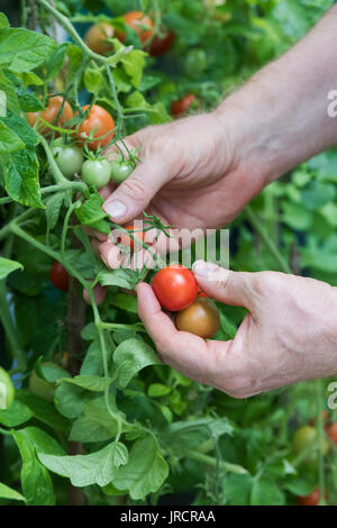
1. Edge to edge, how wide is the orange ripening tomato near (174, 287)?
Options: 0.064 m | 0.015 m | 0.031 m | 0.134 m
0.031 m
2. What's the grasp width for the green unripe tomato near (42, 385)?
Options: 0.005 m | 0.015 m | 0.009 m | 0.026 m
0.026 m
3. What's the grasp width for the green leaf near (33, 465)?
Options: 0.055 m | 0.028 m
0.028 m
